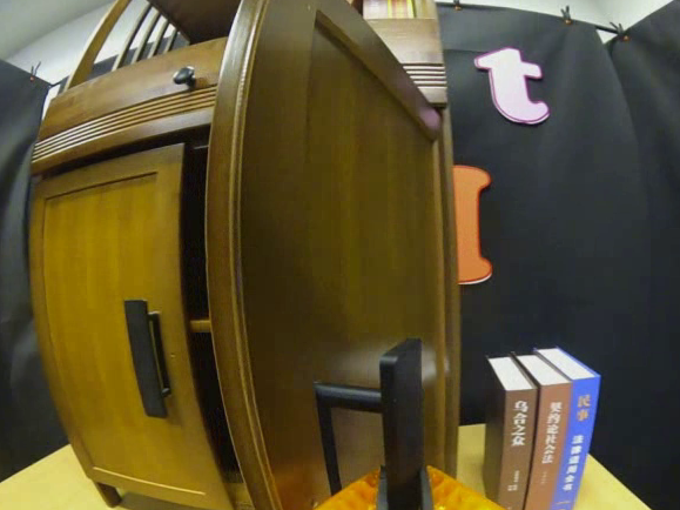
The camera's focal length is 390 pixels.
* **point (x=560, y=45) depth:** 87.5 centimeters.
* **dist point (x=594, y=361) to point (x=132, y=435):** 102.8 centimeters.
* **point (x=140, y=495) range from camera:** 50.6 centimeters.
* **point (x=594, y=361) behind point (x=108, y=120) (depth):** 37.8 centimeters.
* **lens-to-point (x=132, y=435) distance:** 40.7 centimeters.
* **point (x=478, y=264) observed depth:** 87.1 centimeters.
